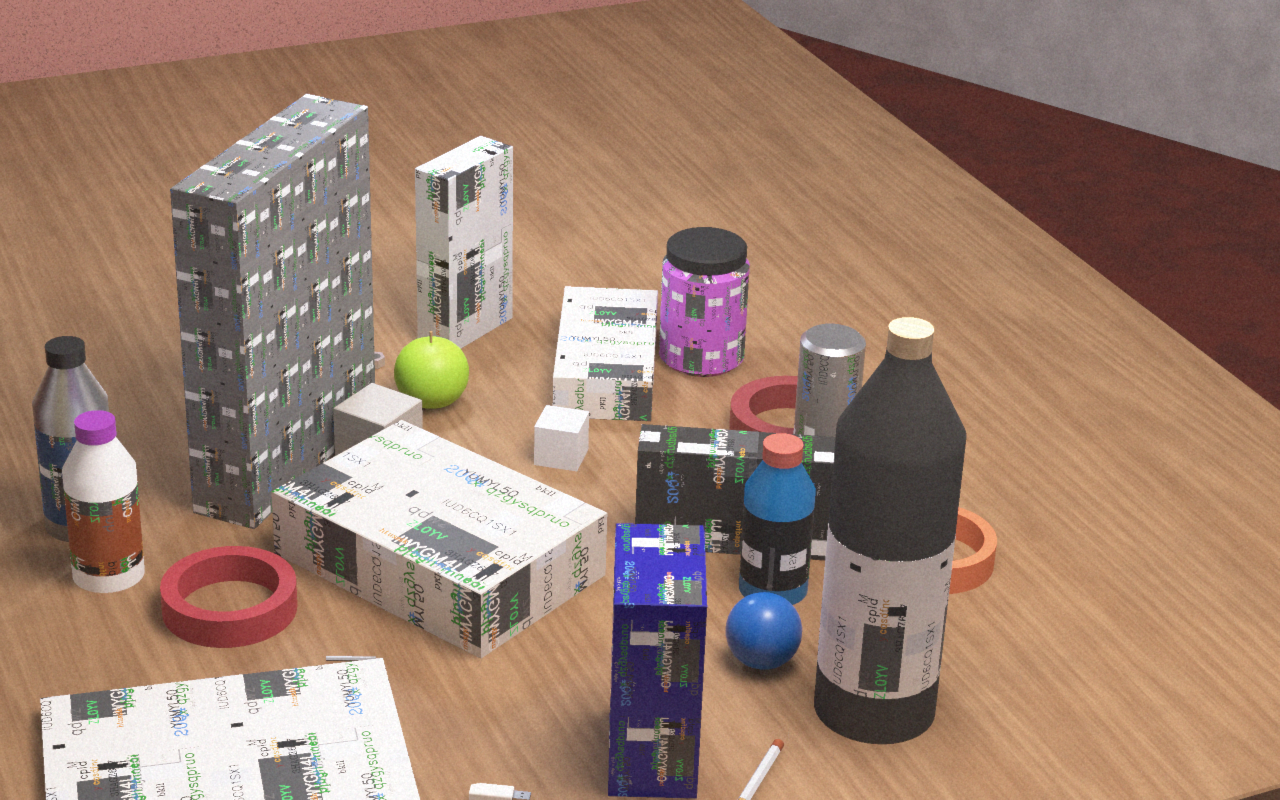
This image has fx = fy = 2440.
What distance separates the block at [561, 438] from the camera? Round it. -> About 2.0 m.
If I'm looking through this camera, how far away is the jar at [704, 301]? Round it. -> About 2.1 m.
Tell me the distance from the viewpoint to the box at [606, 353]. Round it. -> About 2.1 m.
What's farther from the viewpoint: point [309, 427] or point [672, 203]? -> Point [672, 203].
I need to know: is point [818, 68] nearer the camera than the bottle at [778, 522] is? -> No.
Looking at this photo, what's the depth of point [169, 36]? Round it. -> About 2.8 m.
What's the difference between how far point [606, 81] is and how far point [884, 679] is from the camera? Round it. -> About 1.1 m.
What's the camera depth reading for point [802, 509]? Round it. -> About 1.8 m.
